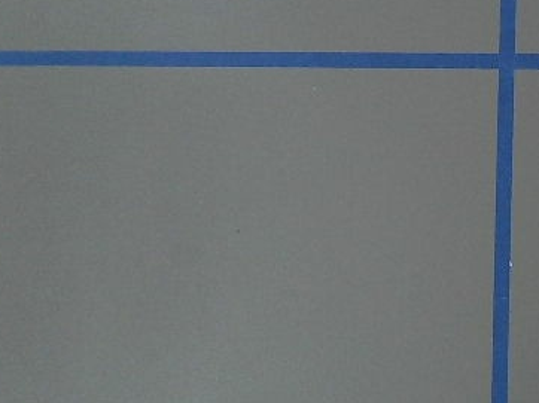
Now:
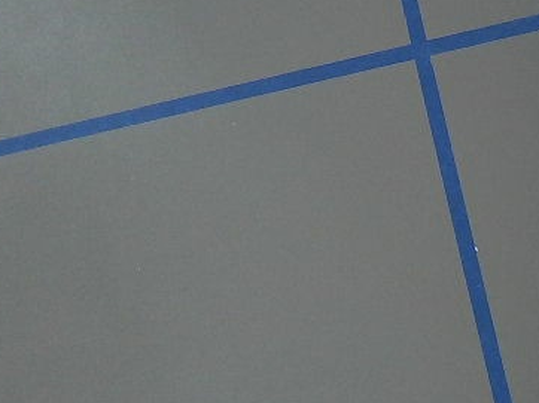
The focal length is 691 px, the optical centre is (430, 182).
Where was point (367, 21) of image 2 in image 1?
[461, 20]
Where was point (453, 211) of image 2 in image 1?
[498, 224]
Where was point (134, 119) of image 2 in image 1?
[222, 62]
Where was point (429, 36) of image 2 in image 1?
[518, 49]
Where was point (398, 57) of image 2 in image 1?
[483, 63]
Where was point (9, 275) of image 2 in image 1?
[83, 178]
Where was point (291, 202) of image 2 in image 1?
[349, 177]
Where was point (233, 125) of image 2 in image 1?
[312, 90]
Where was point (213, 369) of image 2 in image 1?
[247, 309]
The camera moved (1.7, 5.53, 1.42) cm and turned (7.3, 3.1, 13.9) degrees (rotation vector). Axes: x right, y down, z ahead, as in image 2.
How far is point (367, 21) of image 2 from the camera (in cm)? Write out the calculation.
Same point in image 1: (461, 20)
Lens distortion: small
Without the rotation = (461, 20) rotated by (-7.3, -3.1, -13.9) degrees = (395, 112)
Disparity in y = 112 - 21 = 91 px
Pixels from centre = 112 - 182 = -70 px
Depth = (focal length × move down - pixels from centre × move ahead) / disparity = (691 × 5.53 - (-70) × 1.42) / 91 = (3821.23 - (-99.4)) / 91 = 3920.63 / 91 = 43.1 cm
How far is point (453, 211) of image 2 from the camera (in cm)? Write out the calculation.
Same point in image 1: (498, 224)
Lens distortion: small
Without the rotation = (498, 224) rotated by (-7.3, -3.1, -13.9) degrees = (480, 299)
Disparity in y = 299 - 211 = 88 px
Pixels from centre = 299 - 182 = 117 px
Depth = (focal length × move down - pixels from centre × move ahead) / disparity = (691 × 5.53 - 117 × 1.42) / 88 = (3821.23 - 166.14) / 88 = 3655.09 / 88 = 41.5 cm
